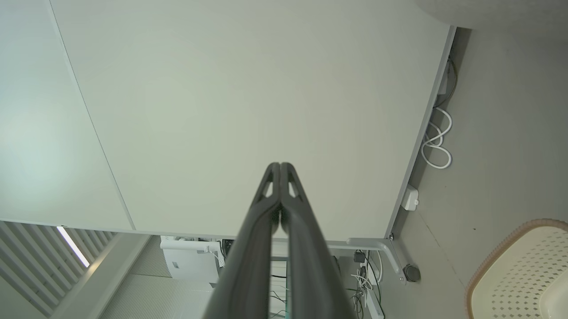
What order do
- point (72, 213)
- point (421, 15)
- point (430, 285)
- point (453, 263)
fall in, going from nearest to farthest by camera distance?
1. point (421, 15)
2. point (453, 263)
3. point (430, 285)
4. point (72, 213)

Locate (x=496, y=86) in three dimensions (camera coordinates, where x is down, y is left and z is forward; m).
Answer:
(-0.186, -0.543, 0.515)

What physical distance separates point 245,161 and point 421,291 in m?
0.850

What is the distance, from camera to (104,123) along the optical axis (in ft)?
2.457

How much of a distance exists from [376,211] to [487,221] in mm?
401

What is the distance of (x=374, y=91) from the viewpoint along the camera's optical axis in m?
0.671

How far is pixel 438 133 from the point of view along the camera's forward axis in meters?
0.745

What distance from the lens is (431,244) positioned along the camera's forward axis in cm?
76.4

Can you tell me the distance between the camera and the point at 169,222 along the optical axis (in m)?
0.986

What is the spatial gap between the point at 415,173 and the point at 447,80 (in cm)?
37.7

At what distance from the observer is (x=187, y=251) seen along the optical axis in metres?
1.236

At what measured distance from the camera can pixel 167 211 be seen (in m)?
0.953

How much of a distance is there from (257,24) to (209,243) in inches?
43.10

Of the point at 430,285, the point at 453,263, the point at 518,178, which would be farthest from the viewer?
the point at 430,285

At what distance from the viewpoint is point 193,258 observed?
1258 millimetres

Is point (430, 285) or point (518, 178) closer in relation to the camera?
point (518, 178)

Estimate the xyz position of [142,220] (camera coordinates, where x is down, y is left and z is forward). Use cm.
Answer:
(28.3, 64.5, 98.8)

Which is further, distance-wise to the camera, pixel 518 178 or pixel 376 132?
pixel 376 132

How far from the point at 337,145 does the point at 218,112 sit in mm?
430

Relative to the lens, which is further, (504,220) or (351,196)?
(351,196)

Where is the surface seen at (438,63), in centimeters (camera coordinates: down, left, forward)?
(-28.8, -46.7, 62.3)

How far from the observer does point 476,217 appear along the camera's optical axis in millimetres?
577

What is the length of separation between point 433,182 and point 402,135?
0.216 meters
